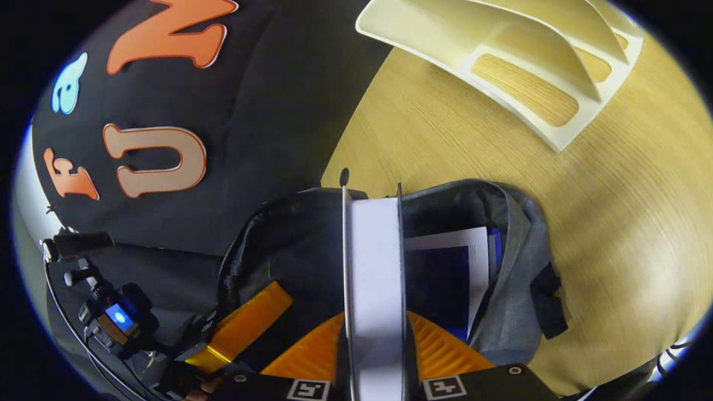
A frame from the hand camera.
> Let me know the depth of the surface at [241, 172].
The z-distance from the camera to the surface at [241, 172] is 24.7 inches.
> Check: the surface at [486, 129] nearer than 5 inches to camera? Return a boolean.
false
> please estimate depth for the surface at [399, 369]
The surface at [399, 369] appears at a camera distance of 3.9 inches.
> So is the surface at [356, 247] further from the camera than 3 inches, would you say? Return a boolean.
true
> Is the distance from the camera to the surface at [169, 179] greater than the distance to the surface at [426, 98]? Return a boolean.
true
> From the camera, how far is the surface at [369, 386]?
In this image, the depth of the surface at [369, 386] is roughly 3.8 inches.
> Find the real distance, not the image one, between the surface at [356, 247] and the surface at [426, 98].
The real-world distance between the surface at [356, 247] and the surface at [426, 98] is approximately 13.0 inches.
